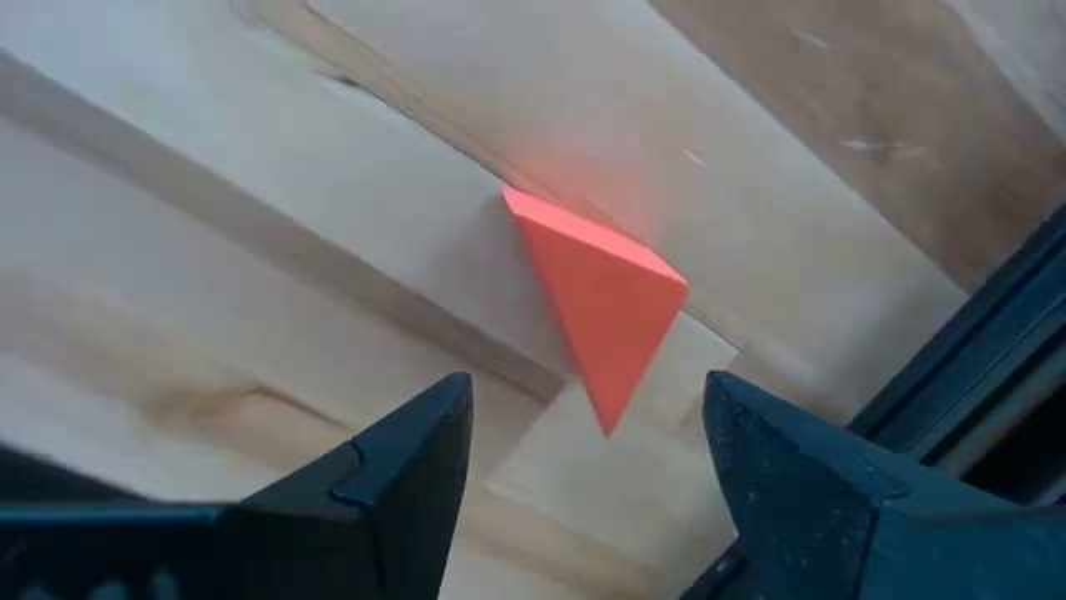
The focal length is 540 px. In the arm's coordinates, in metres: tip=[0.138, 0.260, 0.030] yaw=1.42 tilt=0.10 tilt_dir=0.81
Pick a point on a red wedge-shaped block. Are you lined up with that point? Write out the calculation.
Red wedge-shaped block: at (617, 289)
Going straight down, the gripper lands at: (586, 364)
Gap right in the image: about 0.006 m
Gap up in the image: about 0.018 m
Image right, in the arm's axes = (cos(yaw), sin(yaw)) = (cos(1.42), sin(1.42)) = (0.150, 0.989)
Image up, in the arm's axes = (-sin(yaw), cos(yaw)) = (-0.989, 0.150)
Move = gap right * image right + gap up * image up = 0.006 * (0.150, 0.989) + 0.018 * (-0.989, 0.150) = (-0.017, 0.009) m
New position = tip + move = (0.138, 0.260) + (-0.017, 0.009) = (0.121, 0.269) m
Length of the move = sqrt((-0.017)^2 + 0.009^2) = 0.019 m
Lined up (within 0.02 m)? 0.019 < 0.02, so yes
